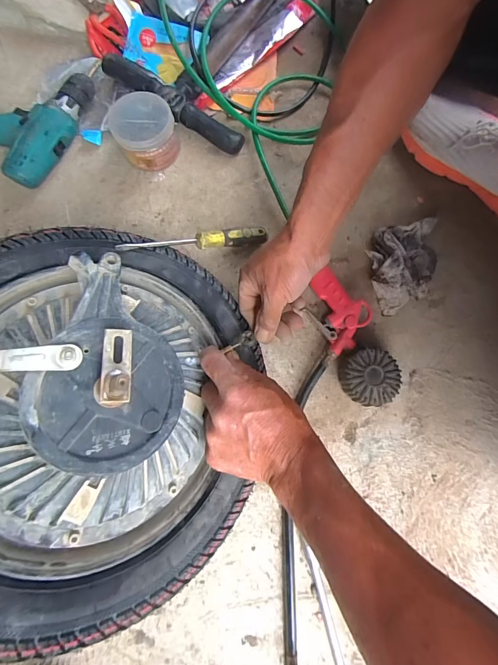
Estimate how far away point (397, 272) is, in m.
0.478
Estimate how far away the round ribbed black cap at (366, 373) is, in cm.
45.6
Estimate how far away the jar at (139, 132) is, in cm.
50.7
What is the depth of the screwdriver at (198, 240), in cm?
44.3
